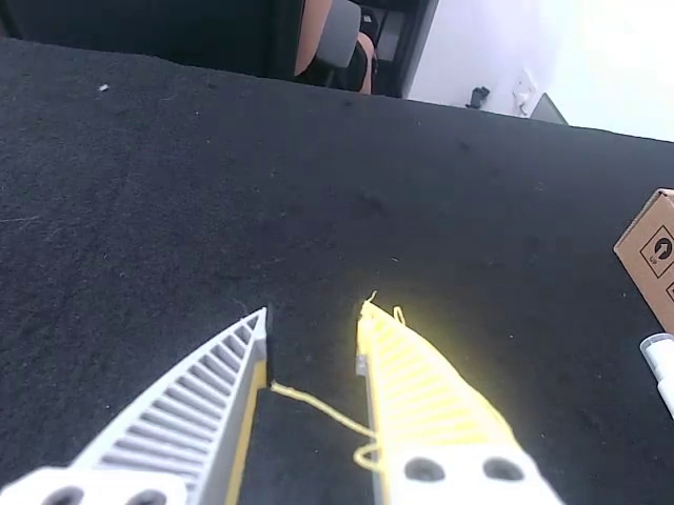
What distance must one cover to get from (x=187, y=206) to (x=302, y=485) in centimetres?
17.0

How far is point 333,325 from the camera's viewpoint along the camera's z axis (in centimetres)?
24.4

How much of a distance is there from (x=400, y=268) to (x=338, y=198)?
6.7 centimetres

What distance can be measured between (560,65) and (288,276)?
143.6 centimetres

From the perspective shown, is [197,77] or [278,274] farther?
[197,77]

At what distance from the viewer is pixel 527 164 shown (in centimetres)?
38.4

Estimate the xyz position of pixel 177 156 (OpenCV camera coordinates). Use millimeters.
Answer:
(-98, -61, 319)

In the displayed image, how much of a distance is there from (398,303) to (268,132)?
0.17m

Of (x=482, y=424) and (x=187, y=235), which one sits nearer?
(x=482, y=424)

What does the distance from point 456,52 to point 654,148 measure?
144.9cm

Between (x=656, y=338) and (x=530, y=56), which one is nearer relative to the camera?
(x=656, y=338)

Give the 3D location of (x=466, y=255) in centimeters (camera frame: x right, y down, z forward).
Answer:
(8.8, 0.4, 29.8)

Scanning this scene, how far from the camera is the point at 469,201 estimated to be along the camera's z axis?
1.106 feet

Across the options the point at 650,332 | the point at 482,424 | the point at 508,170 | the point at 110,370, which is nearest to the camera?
the point at 482,424

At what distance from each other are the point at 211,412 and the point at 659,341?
27.2cm

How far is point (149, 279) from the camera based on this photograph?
24.6 centimetres

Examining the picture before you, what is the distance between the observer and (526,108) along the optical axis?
5.116 feet

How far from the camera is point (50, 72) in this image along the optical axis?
0.37 meters

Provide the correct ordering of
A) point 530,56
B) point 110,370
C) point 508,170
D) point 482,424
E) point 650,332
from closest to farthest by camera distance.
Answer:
1. point 482,424
2. point 110,370
3. point 650,332
4. point 508,170
5. point 530,56

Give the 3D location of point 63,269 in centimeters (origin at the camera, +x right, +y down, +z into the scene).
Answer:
(-13.1, 1.1, 24.2)

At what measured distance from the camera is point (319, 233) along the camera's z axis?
290mm

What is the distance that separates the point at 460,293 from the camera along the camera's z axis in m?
0.28

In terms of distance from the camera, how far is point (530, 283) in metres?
0.29
